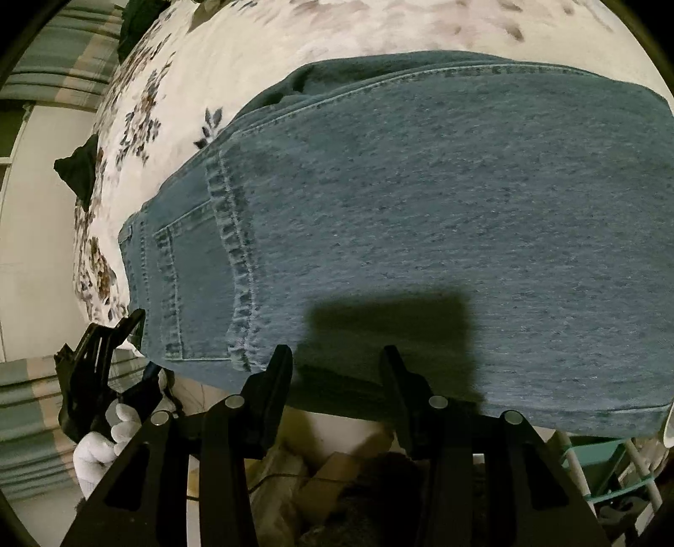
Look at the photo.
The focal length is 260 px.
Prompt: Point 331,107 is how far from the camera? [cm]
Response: 13.7

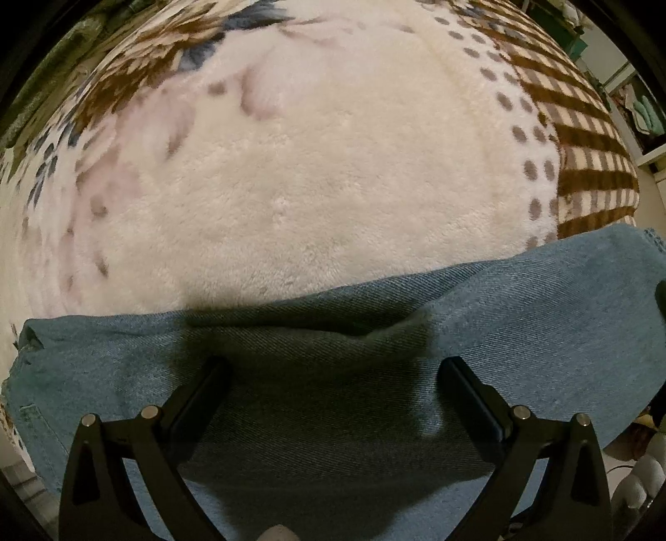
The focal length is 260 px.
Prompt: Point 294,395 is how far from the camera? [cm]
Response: 9.9

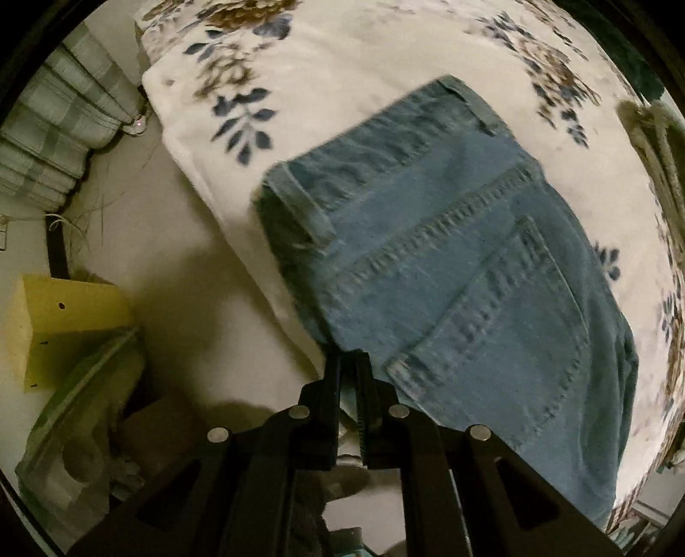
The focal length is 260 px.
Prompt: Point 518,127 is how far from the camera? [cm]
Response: 14.5

